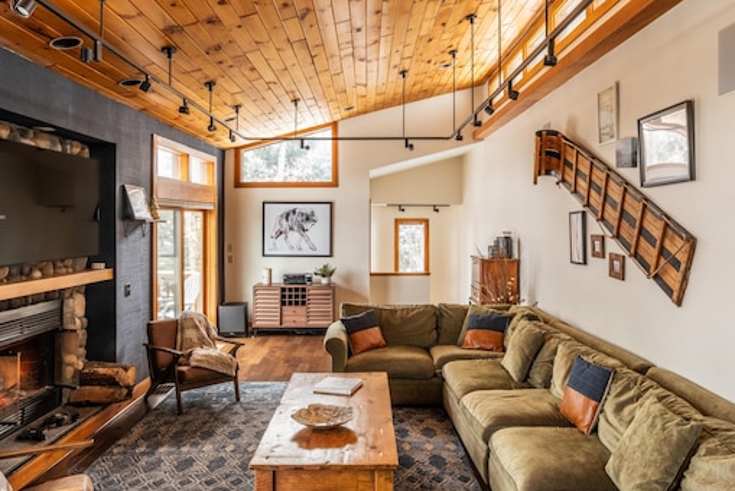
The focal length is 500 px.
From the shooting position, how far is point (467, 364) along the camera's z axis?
14.3 feet

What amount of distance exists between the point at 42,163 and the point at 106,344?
1853mm

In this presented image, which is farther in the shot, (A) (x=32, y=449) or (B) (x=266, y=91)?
(B) (x=266, y=91)

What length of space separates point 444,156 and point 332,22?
4.98 metres

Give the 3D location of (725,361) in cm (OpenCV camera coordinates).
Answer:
(188, 61, 259)

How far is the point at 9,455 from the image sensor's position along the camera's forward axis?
269 centimetres

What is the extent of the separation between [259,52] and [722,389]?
402 cm

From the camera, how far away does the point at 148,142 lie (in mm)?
5513

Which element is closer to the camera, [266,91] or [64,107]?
[64,107]

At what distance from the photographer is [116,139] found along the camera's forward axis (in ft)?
15.8

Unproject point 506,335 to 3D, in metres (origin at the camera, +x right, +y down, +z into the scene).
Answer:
(1.33, 0.86, 4.77)

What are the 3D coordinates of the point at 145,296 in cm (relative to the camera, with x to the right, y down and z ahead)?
(-242, 55, 553)

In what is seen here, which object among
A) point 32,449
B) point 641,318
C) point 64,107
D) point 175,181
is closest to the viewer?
point 32,449

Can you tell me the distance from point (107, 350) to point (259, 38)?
3.25 m

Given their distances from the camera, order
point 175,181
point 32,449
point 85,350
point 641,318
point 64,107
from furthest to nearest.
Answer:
point 175,181, point 85,350, point 64,107, point 641,318, point 32,449

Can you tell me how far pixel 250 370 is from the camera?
238 inches

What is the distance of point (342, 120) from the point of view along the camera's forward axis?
8064 mm

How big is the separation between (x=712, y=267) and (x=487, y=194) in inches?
191

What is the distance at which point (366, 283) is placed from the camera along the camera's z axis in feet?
26.7

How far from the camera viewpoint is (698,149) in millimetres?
2751

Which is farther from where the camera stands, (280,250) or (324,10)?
(280,250)

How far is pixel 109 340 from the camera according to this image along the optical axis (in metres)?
4.89

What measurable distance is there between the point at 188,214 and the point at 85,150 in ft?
8.15
